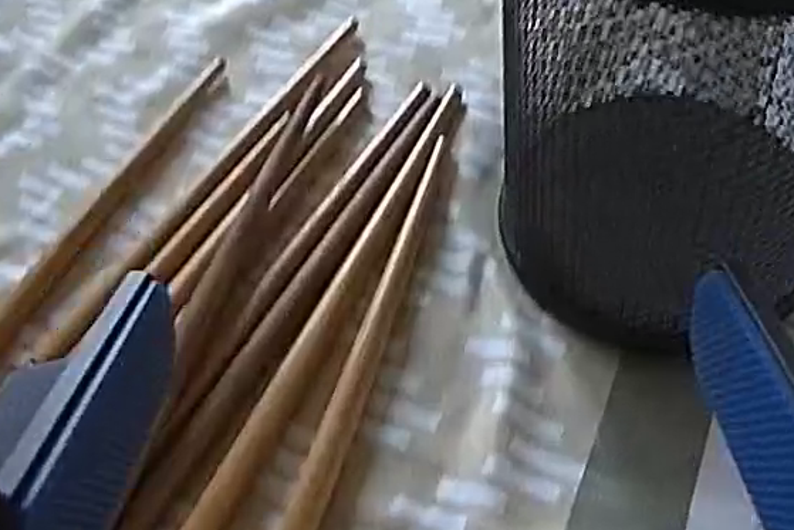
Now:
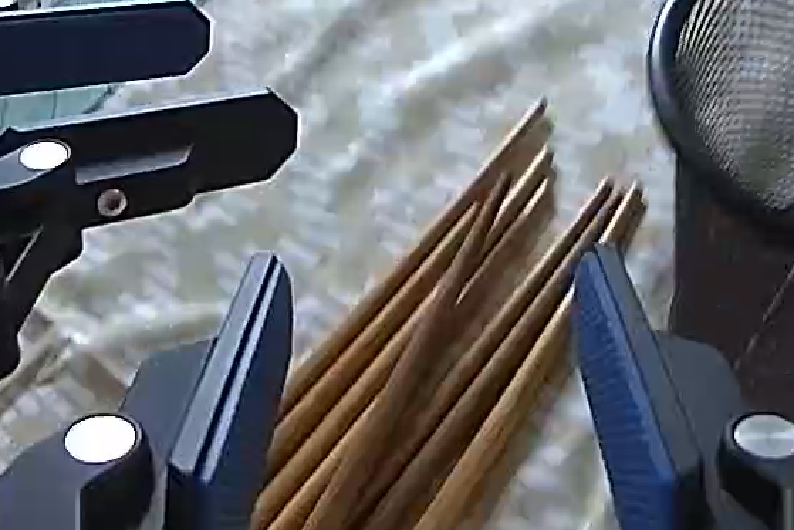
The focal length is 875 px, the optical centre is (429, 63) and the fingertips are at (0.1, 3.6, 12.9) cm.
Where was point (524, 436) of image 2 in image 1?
[353, 329]
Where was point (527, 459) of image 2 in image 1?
[360, 352]
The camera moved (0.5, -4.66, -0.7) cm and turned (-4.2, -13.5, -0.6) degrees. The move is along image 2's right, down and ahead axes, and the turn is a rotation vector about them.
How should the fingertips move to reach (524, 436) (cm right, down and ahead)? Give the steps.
Match in image 1: (353, 329)
Lens distortion: too large to triangulate
Depth ≈ 20.4 cm
Right of the camera ≈ 2.4 cm
Down from the camera ≈ 9.4 cm
Offset = (right, down, depth) - fingertips = (2.4, 9.4, 20.4) - (0.1, 3.6, 12.9) = (2.3, 5.8, 7.5) cm
If I closed now, would that point be between the fingertips? no
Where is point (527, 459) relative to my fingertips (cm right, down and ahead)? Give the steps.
Match in image 1: (360, 352)
Lens distortion: too large to triangulate
Depth ≈ 19.9 cm
Right of the camera ≈ 2.4 cm
Down from the camera ≈ 9.8 cm
Offset = (right, down, depth) - fingertips = (2.4, 9.8, 19.9) - (0.1, 3.6, 12.9) = (2.3, 6.2, 7.0) cm
If I closed now, would that point be between the fingertips? no
